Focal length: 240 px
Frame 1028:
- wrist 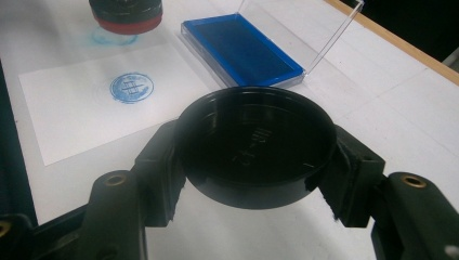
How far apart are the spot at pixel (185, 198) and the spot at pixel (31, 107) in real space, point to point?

0.149 m.

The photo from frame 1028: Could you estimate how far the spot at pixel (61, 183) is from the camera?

0.158 m.

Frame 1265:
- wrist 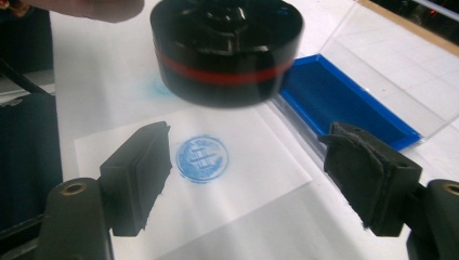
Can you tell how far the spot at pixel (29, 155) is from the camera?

0.204 m.

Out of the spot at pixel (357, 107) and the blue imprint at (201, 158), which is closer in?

The blue imprint at (201, 158).

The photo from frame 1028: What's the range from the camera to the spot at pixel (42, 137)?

0.176 m.

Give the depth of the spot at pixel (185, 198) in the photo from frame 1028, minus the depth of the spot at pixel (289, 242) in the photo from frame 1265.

0.022 m.

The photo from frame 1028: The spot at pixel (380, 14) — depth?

1.551 m.

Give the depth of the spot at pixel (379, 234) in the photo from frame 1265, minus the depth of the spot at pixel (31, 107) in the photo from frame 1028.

-0.118 m.

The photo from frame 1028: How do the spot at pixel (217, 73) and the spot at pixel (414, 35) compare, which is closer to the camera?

The spot at pixel (217, 73).

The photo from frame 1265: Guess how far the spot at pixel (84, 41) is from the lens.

0.262 m.

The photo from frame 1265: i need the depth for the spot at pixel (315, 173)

0.180 m.

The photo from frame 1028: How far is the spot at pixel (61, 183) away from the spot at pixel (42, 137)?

0.045 m.

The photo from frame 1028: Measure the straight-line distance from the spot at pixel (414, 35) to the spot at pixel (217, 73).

1.686 m.

